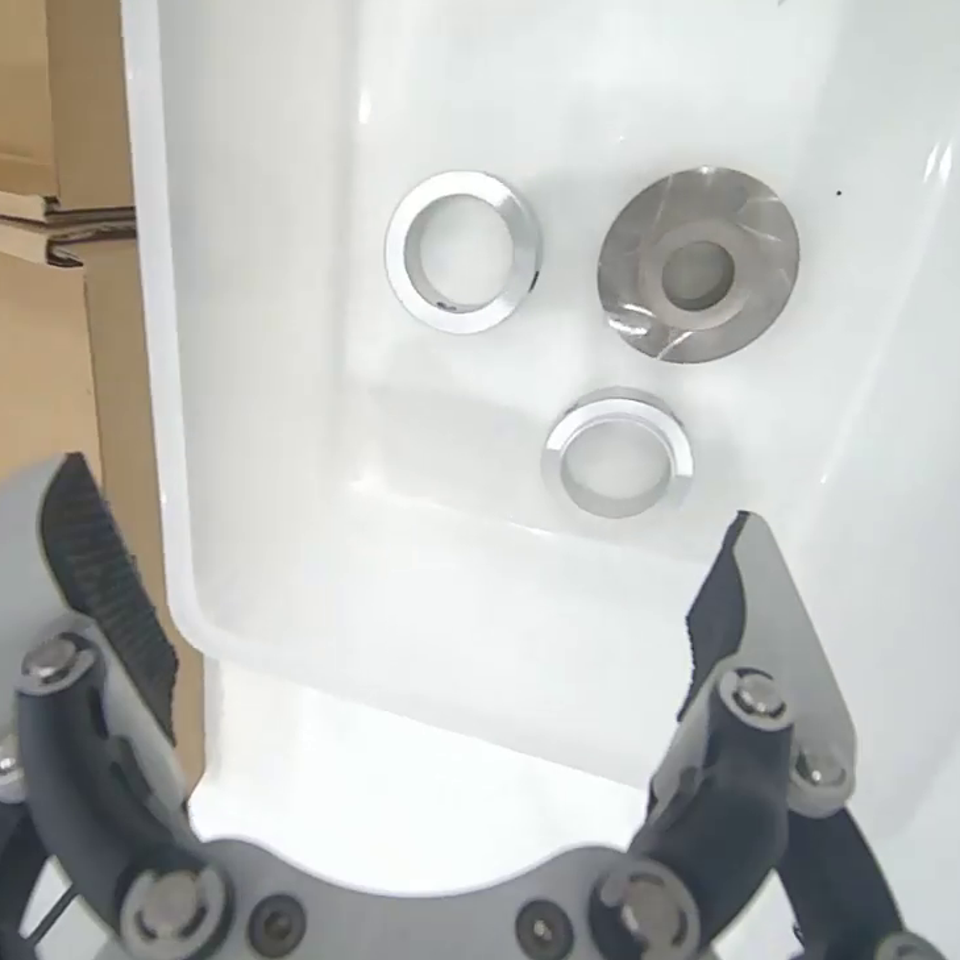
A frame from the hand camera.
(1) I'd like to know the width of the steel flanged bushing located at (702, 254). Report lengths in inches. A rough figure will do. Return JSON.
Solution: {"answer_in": 2}
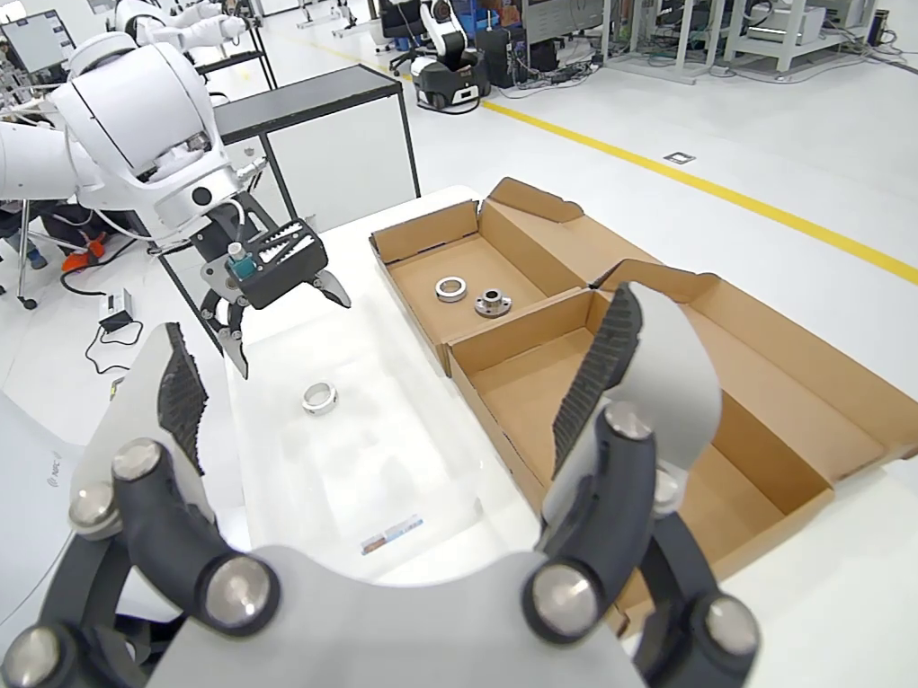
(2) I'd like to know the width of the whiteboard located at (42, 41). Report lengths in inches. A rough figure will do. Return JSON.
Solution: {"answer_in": 20}
